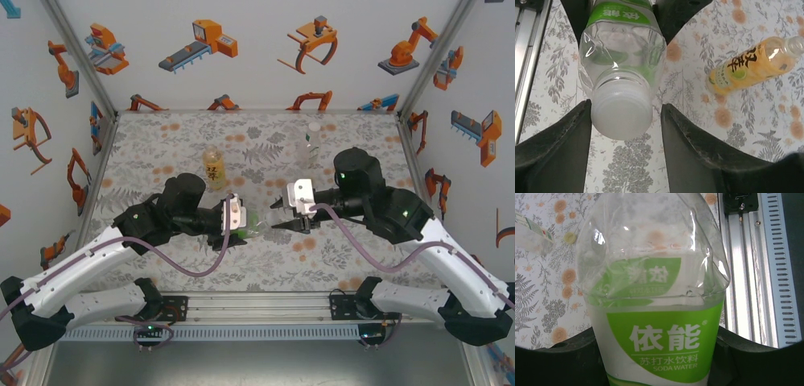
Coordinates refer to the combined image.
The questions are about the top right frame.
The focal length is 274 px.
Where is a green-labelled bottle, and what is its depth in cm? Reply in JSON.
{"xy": [620, 44], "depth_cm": 17.0}
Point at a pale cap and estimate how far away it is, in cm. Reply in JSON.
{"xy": [622, 116], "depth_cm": 14.2}
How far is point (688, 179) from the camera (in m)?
0.085
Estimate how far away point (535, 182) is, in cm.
6.3
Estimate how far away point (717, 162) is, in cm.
7.0
